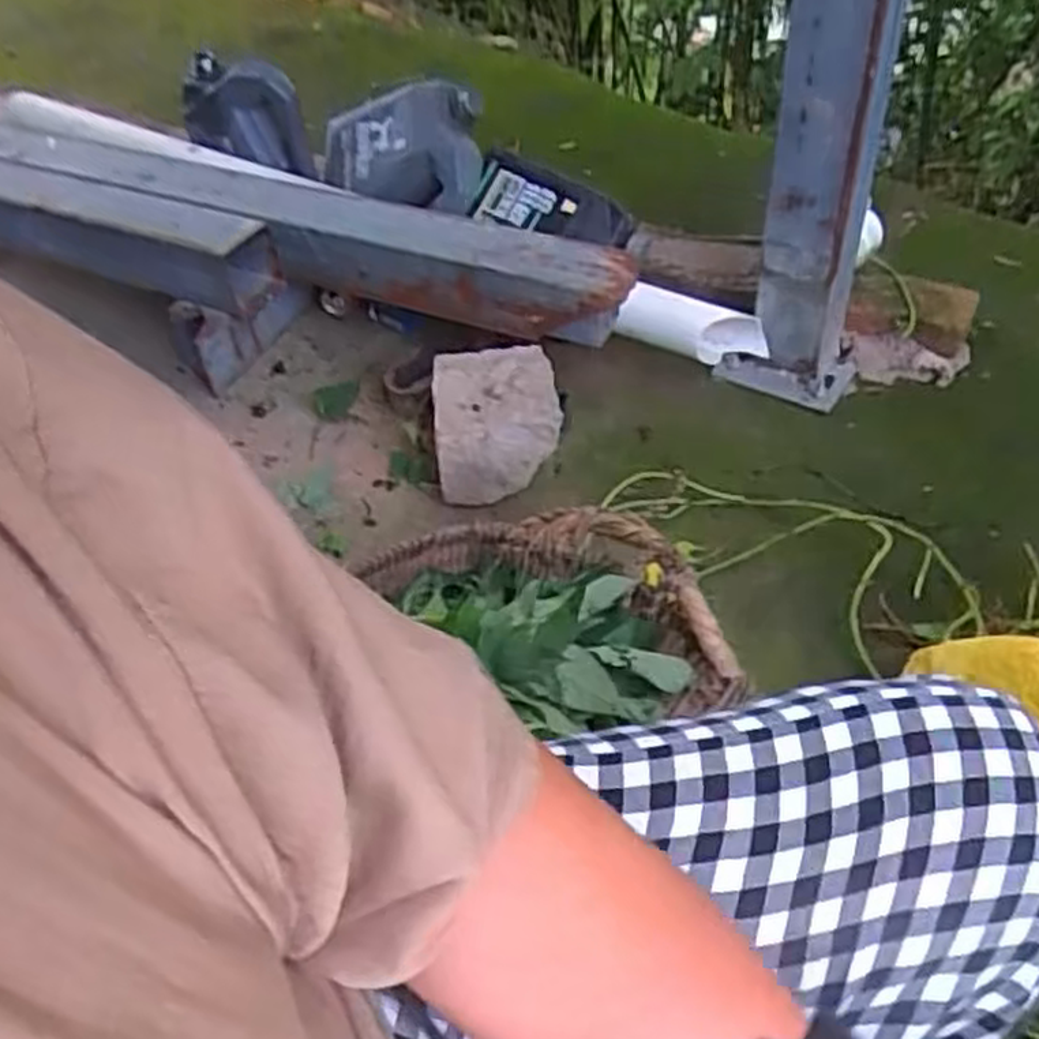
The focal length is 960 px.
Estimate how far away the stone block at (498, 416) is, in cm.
137.2
